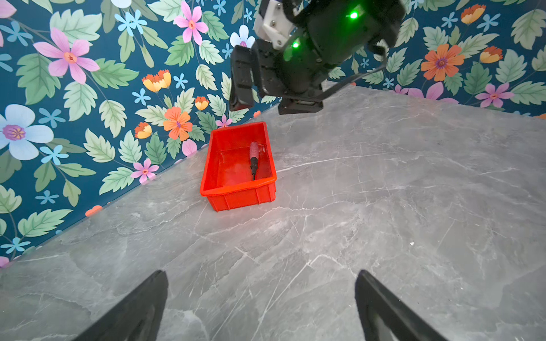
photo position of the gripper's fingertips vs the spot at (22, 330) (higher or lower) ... Higher.
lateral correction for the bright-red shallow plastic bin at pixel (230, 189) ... Left.
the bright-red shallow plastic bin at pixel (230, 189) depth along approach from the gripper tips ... 21 centimeters.
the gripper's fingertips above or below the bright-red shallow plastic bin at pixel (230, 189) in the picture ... Below.
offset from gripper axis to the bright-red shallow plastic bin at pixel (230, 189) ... 6 centimeters to the left and 8 centimeters down.
